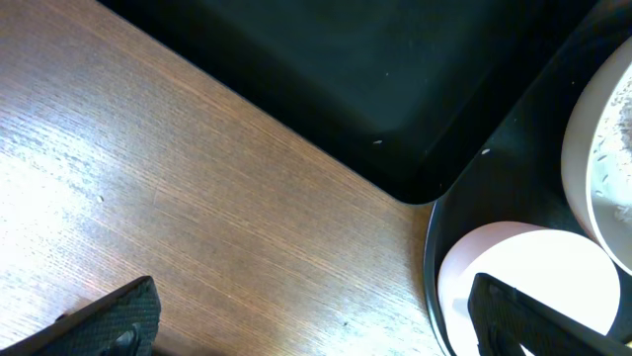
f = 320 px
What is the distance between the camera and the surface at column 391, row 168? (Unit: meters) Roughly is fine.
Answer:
0.24 meters
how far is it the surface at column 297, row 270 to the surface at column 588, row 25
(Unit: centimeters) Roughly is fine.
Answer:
28 centimeters
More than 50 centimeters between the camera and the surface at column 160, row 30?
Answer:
no
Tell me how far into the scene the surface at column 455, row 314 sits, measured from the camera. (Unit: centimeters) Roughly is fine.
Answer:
22 centimeters
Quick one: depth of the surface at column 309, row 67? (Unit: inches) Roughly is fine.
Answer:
9 inches
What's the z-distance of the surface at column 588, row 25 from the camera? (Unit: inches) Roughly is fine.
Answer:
9 inches
